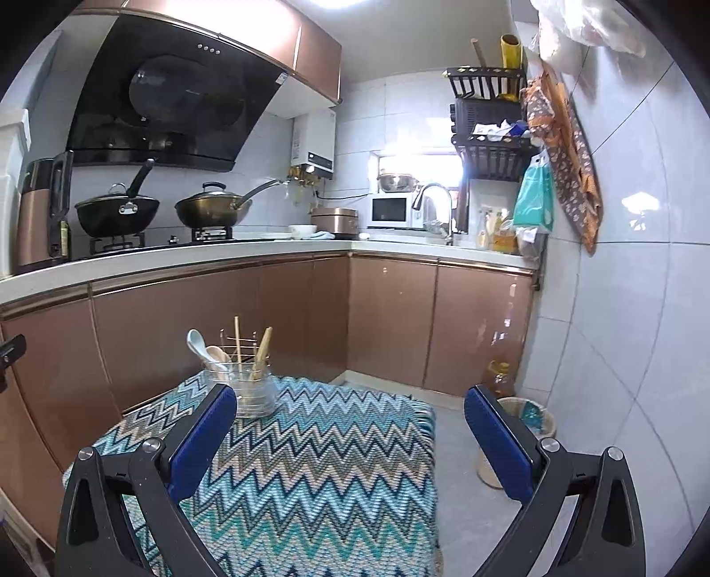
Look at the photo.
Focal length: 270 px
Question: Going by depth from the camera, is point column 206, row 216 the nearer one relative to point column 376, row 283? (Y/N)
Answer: Y.

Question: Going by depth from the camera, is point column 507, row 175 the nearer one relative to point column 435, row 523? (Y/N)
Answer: N.

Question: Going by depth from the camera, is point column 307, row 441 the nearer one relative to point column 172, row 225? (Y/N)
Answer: Y.

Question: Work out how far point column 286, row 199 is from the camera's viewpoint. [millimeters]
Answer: ~1672 millimetres.

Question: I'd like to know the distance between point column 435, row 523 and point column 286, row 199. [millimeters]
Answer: ~1810 millimetres.

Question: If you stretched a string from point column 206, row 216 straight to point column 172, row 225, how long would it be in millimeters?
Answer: ~345 millimetres.

